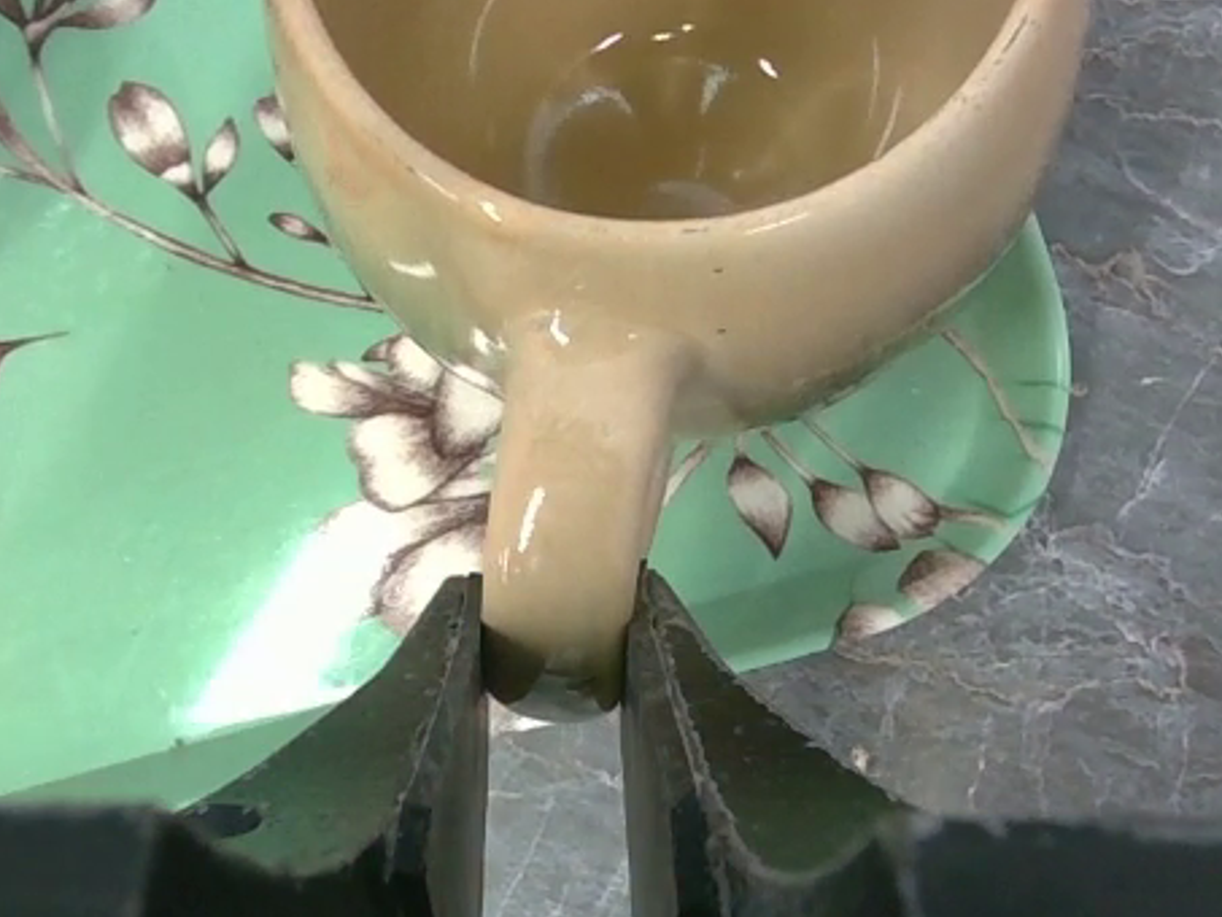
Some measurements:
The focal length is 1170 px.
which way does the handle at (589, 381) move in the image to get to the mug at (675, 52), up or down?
up
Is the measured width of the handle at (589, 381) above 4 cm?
no
